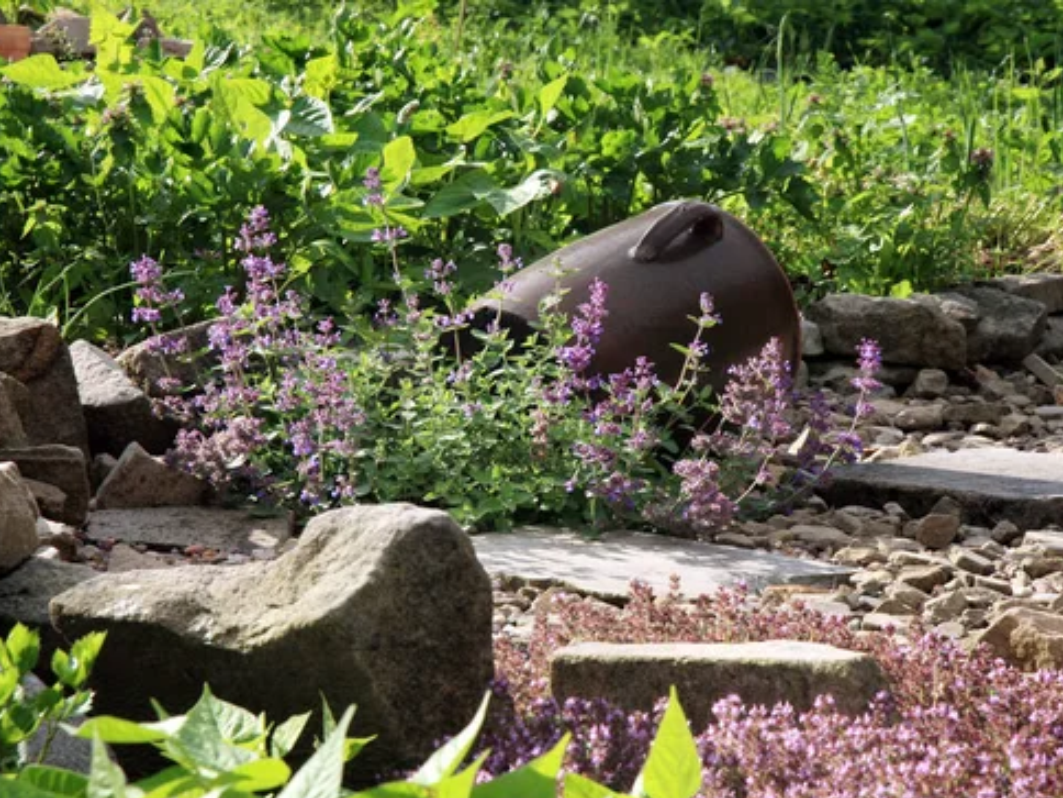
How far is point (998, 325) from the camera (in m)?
6.51
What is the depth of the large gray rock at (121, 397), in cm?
471.9
